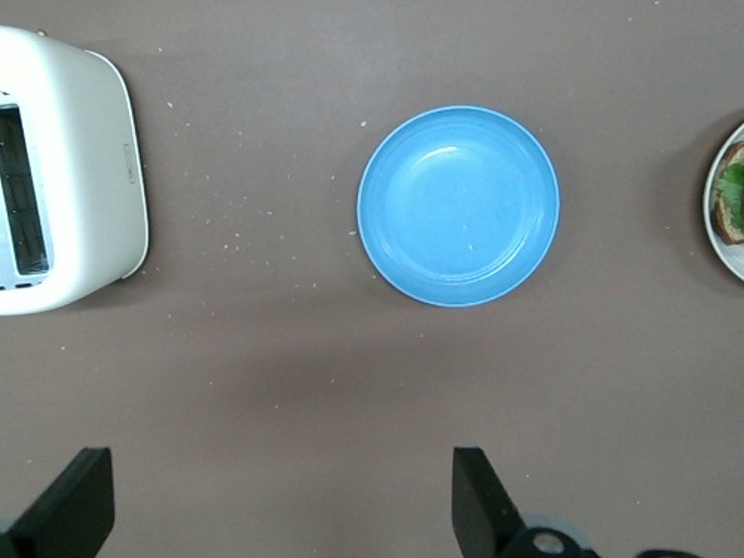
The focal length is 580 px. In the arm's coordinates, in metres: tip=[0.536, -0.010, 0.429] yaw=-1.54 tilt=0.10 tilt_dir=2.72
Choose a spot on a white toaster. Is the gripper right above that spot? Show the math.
White toaster: pixel (21, 146)
Where the gripper would land: (330, 227)
Offset right in the picture ≈ -0.245 m
Offset up in the picture ≈ 0.090 m
Picture right, in the arm's axes = (cos(yaw), sin(yaw)) = (cos(-1.54), sin(-1.54)) = (0.031, -1.000)
Picture up, in the arm's axes = (-sin(yaw), cos(yaw)) = (1.000, 0.031)
Move = offset right × picture right + offset up × picture up = -0.245 × (0.031, -1.000) + 0.090 × (1.000, 0.031) = (0.082, 0.248) m
Target = tip + move = (0.536, -0.010) + (0.082, 0.248) = (0.618, 0.238) m
Length of the move = √(0.082² + 0.248²) = 0.261 m
Lined up (within 0.02 m)? 0.261 ≥ 0.02, so no
